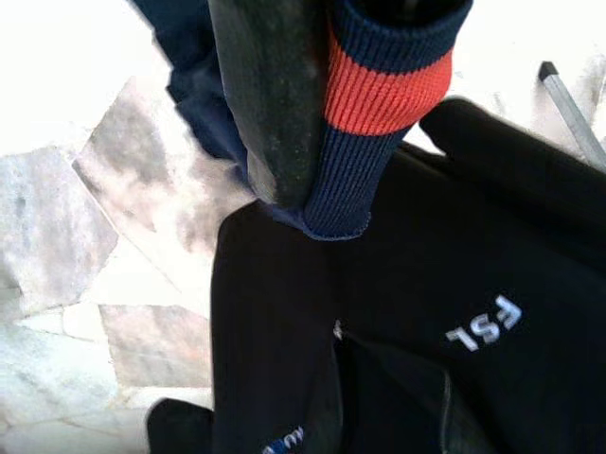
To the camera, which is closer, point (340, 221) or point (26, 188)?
point (340, 221)

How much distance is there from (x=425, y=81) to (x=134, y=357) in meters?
0.947

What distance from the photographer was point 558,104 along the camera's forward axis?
726mm

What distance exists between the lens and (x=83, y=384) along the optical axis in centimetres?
87.3

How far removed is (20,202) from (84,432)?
2.051 ft

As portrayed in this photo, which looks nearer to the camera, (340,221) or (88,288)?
(340,221)

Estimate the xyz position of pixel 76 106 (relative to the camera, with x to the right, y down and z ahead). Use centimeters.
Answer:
(-36.6, -20.6, 60.5)

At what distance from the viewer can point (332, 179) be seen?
7.1 centimetres

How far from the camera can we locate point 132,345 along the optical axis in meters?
0.846

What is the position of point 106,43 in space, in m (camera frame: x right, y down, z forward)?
(-0.301, -0.293, 0.574)

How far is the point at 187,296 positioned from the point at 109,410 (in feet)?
1.282

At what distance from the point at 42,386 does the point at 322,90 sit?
106.1 cm

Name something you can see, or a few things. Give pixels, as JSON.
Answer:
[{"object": "black garment", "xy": [454, 312]}]

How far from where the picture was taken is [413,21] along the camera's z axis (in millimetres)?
63

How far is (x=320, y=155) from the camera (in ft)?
0.224

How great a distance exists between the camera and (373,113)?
6.1cm

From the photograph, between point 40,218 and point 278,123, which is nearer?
point 278,123

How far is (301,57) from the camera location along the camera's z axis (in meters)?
0.060
